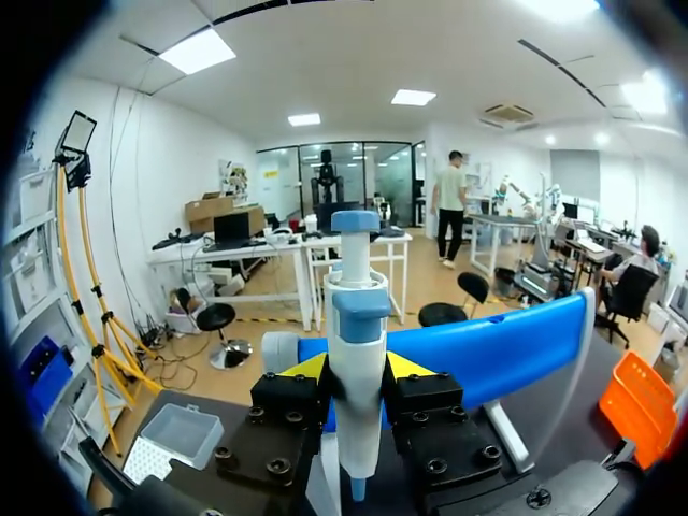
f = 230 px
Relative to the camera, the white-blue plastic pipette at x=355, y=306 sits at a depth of 0.08 m.
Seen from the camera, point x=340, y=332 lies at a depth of 0.09 m.
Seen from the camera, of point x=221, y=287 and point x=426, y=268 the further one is point x=426, y=268.
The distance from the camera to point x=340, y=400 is 0.10 m.
